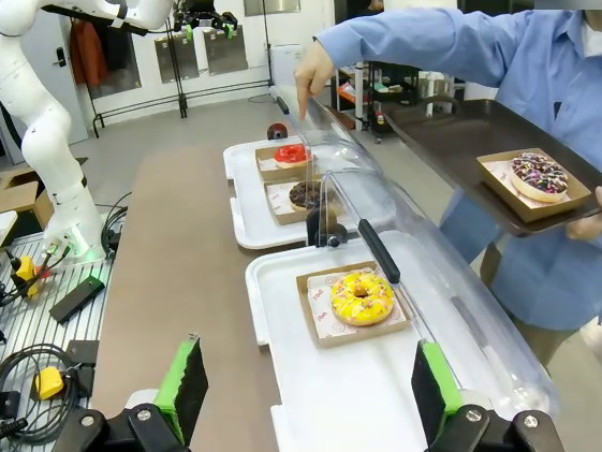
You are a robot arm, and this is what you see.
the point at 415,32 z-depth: 53 cm
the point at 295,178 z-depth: 92 cm
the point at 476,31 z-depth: 52 cm
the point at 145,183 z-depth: 97 cm
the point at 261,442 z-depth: 41 cm
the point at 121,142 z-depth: 350 cm
